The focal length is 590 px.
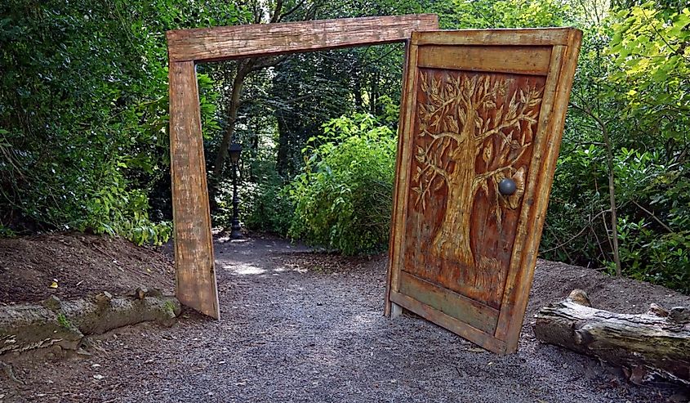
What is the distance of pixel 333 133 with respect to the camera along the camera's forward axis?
800 cm

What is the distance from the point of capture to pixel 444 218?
3.92 metres

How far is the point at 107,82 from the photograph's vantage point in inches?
188

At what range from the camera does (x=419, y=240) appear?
13.6 ft

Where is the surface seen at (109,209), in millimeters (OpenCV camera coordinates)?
(-2367, 82, 5922)

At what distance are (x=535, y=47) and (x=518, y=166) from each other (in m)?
0.67

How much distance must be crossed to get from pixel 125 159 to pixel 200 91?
4.06 feet

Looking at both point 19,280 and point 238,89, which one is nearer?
point 19,280

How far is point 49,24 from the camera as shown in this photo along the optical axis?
12.5 ft

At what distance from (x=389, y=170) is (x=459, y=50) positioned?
354 centimetres

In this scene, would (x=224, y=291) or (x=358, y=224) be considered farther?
(x=358, y=224)

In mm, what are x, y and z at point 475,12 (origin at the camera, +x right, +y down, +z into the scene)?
(2489, -3594, 11211)

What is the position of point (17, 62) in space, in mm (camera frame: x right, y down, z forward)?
(-2220, -941, 3990)

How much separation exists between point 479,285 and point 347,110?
32.2 ft

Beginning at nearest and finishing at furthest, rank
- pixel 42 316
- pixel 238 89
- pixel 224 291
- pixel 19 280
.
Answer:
pixel 42 316
pixel 19 280
pixel 224 291
pixel 238 89

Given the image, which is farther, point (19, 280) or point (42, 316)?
point (19, 280)

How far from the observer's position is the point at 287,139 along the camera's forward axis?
45.2 feet

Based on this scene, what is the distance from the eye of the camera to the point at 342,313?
4812mm

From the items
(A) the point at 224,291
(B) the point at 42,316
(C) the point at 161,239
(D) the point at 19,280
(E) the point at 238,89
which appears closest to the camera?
(B) the point at 42,316

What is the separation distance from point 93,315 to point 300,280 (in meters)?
3.10

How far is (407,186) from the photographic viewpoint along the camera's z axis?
4.26m

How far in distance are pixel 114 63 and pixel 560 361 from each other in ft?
12.4

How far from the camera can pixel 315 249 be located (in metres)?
8.51
